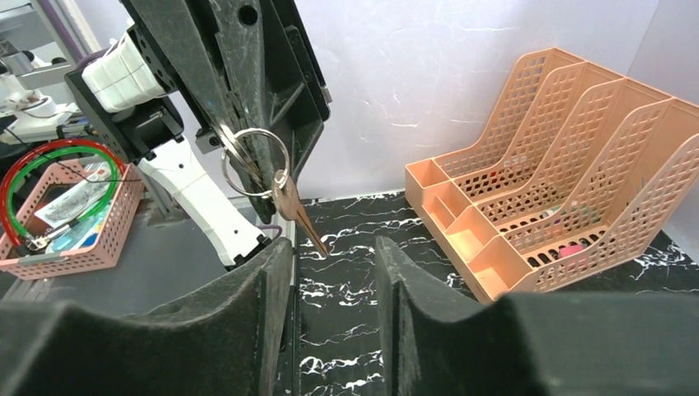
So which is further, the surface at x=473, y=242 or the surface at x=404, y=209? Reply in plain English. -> That's the surface at x=404, y=209.
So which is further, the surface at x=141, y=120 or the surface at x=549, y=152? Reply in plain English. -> That's the surface at x=549, y=152.
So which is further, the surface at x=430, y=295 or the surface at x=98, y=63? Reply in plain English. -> That's the surface at x=98, y=63.
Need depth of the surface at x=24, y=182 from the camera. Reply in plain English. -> About 835 millimetres.
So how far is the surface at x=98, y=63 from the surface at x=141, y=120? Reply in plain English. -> Somewhere around 88 millimetres.
